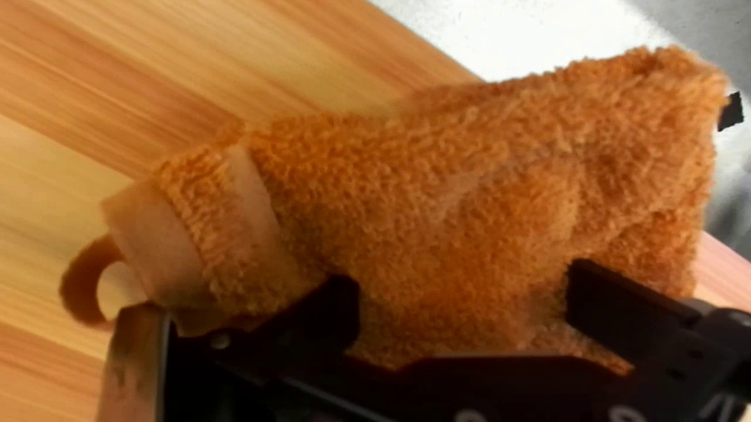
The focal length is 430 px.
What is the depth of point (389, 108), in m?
0.12
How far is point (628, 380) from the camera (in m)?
0.08
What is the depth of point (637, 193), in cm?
11.6
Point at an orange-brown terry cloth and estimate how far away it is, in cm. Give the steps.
Position in the image: (444, 201)
Edge pixels: (103, 211), (702, 205)
Size in the image = √((702 − 103)² + (211 − 205)²) = 599 px
Real size ≈ 16.1 cm
Distance from the camera = focal length × real size ÷ size in the image = 430 × 16.1 ÷ 599 = 11.6 cm
